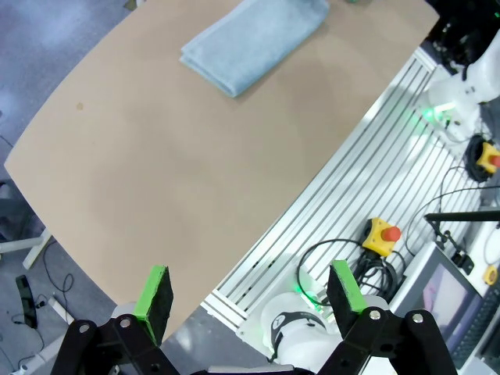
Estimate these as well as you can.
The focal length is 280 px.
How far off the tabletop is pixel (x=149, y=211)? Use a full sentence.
Pixel (x=149, y=211) is 0.0 cm above the tabletop.

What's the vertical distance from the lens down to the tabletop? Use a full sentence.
The lens's height over the tabletop is 56.2 cm.

